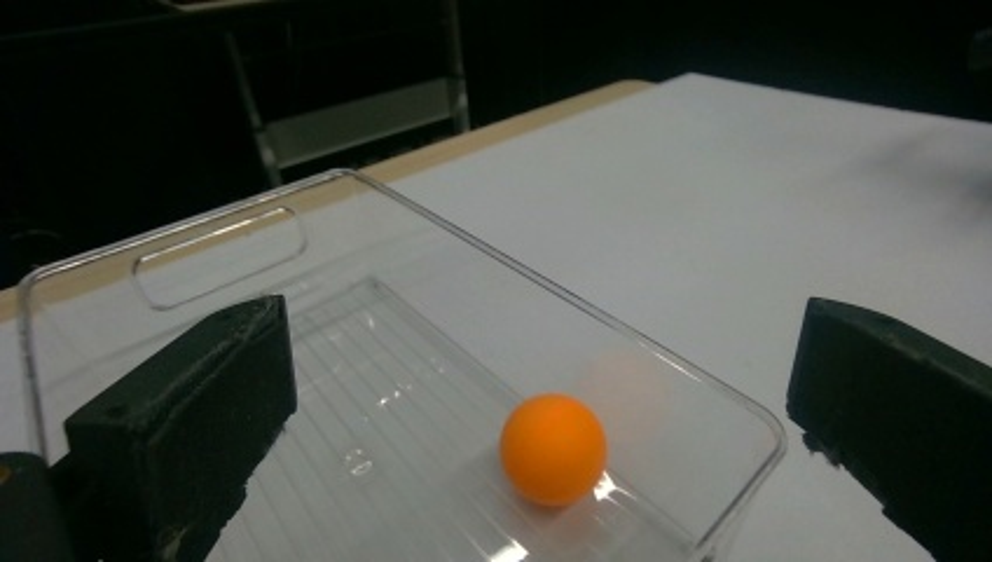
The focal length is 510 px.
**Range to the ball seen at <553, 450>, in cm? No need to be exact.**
18 cm

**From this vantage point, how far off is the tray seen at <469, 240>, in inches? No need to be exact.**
9 in

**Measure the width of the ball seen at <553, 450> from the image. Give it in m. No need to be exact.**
0.04 m

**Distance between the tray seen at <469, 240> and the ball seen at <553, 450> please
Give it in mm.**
95 mm

